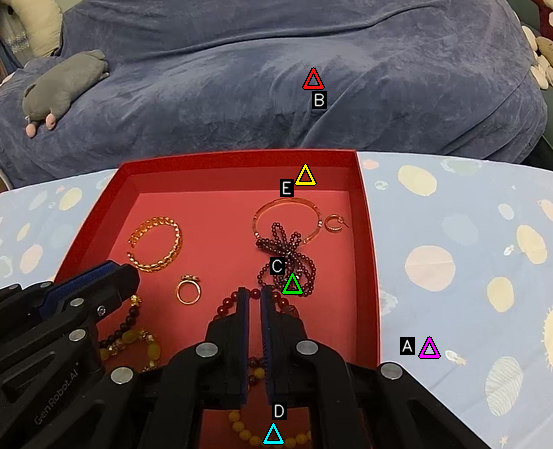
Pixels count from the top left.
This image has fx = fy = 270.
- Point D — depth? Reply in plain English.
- The depth is 134 millimetres.
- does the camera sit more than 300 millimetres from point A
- no
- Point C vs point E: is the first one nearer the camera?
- yes
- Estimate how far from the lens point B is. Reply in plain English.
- Maybe 617 millimetres.
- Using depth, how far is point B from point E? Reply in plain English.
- My estimate is 495 millimetres.
